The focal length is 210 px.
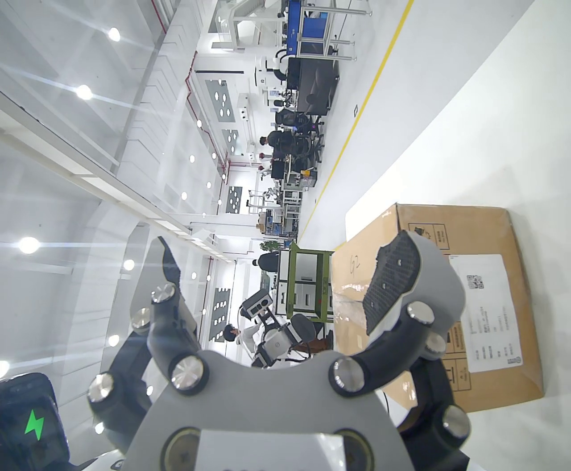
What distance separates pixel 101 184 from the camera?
3511 millimetres

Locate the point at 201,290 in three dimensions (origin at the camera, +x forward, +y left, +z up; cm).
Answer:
(676.5, 240.8, -198.9)

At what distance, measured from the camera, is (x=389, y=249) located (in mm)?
90

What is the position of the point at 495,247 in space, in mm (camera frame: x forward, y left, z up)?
(253, -283, -25)

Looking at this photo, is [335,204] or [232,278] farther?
[232,278]

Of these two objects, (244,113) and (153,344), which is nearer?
(153,344)

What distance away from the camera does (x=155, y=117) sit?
4.444 m

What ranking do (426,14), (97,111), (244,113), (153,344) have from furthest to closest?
(244,113) → (97,111) → (426,14) → (153,344)

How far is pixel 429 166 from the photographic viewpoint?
42.1 cm

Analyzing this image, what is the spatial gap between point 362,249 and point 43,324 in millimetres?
4844

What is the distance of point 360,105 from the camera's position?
249.8 cm

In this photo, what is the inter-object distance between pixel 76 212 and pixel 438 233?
4.961 metres

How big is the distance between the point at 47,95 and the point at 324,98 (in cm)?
428.2

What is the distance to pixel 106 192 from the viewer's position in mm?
3714

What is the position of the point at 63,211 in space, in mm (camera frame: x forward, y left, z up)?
(3381, 3537, 275)

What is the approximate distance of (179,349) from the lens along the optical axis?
0.222 feet

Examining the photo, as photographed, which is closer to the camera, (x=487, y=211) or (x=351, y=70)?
(x=487, y=211)

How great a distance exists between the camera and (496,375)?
208 millimetres

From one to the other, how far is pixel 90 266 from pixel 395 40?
535.5 cm

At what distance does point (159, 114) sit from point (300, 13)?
11.860 ft

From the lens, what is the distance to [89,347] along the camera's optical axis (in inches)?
141.45

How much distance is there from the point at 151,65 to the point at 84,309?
193.66 inches

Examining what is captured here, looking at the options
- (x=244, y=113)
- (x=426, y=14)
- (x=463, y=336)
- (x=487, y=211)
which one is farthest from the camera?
(x=244, y=113)
